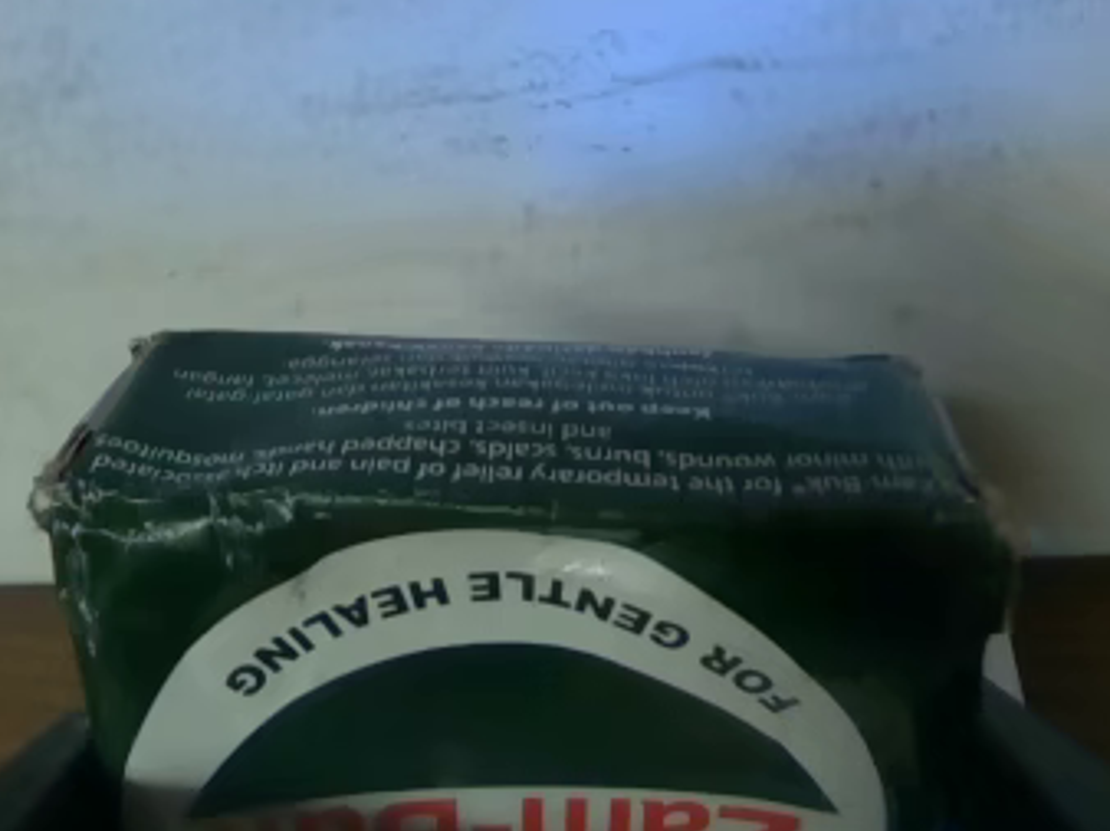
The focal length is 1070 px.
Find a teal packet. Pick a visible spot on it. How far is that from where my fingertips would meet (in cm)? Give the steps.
Where the fingertips would meet: pixel (493, 745), depth ≈ 9.5 cm
Teal packet: pixel (540, 606), depth ≈ 6.6 cm
Forward = object depth - fingertip depth = 6.6 - 9.5 = -2.9 cm
Right of the fingertips ≈ 0.3 cm
Down from the fingertips ≈ -1.9 cm
Distance = √(forward² + right² + down²) = √((-2.9)² + 0.3² + (-1.9)²) = 3.5 cm
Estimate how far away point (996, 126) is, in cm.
16.6
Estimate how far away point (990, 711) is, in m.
0.075
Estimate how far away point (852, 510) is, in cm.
6.5
